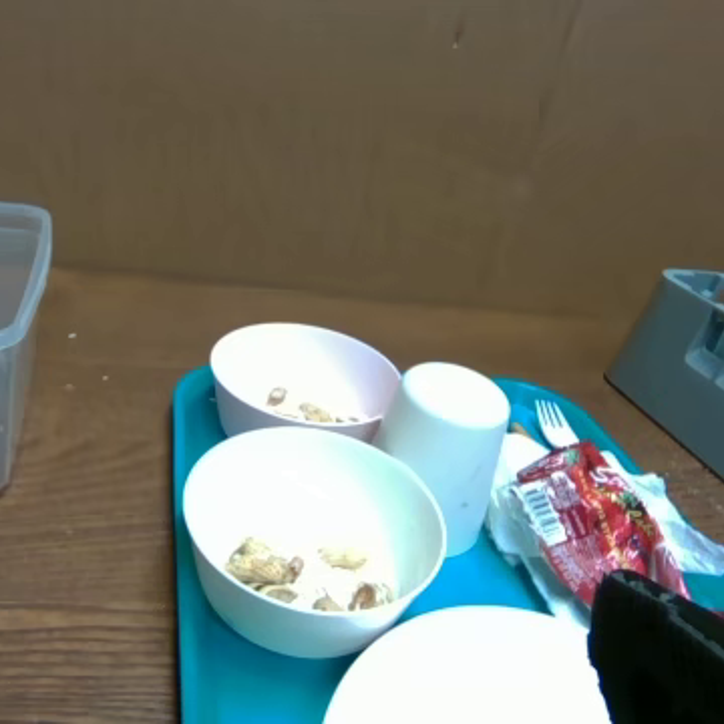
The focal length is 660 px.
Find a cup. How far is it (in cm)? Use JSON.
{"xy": [445, 423], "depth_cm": 31.5}
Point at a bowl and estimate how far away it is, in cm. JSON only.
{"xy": [292, 485], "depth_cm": 32.9}
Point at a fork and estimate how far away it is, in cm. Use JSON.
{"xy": [556, 431], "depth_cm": 46.4}
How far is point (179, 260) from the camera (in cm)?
60.0
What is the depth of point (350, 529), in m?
0.327
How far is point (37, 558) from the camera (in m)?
0.306
